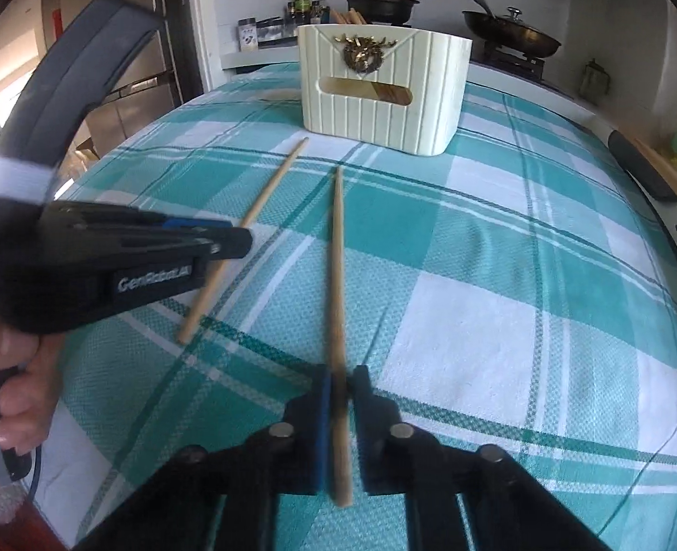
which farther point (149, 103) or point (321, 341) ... point (149, 103)
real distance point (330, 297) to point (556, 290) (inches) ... 5.9
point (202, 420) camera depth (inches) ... 4.3
